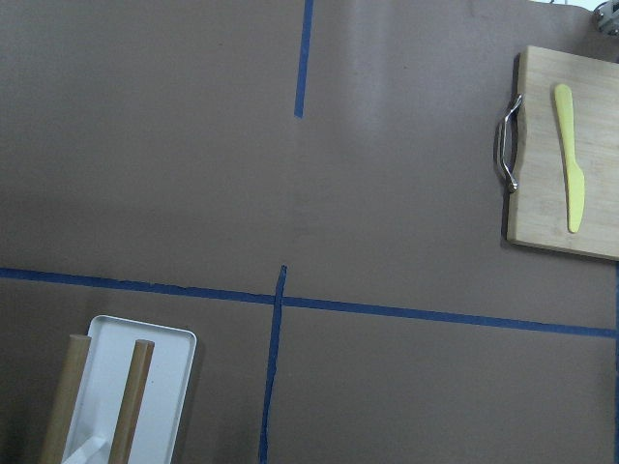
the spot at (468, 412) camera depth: 0.49 m
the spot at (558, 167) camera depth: 0.52 m
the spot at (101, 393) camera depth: 0.45 m
